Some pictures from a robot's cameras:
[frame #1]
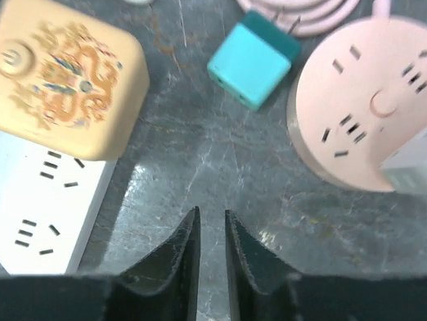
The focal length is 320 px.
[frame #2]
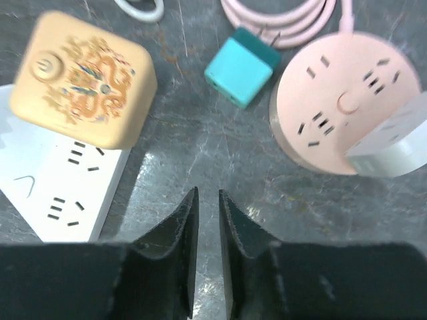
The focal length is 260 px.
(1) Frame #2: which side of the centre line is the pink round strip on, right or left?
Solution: right
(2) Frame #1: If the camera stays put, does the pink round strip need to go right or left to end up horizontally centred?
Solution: left
